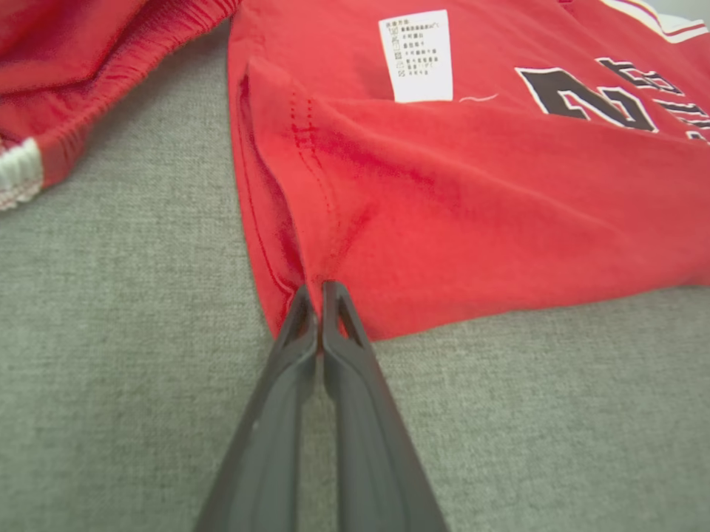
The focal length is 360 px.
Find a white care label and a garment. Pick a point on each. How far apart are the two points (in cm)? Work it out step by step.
White care label: pixel (416, 41), depth ≈ 13.0 cm
Garment: pixel (580, 185), depth ≈ 14.6 cm
Offset across the image ≈ 8.9 cm
Depth offset = 14.6 − 13.0 = 1.6 cm
Straight-line distance = √(offset across the image² + depth offset²) = √(8.9² + 1.6²) = 9.0 cm
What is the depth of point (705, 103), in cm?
21.1
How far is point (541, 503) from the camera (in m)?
0.09
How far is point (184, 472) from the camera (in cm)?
8.1
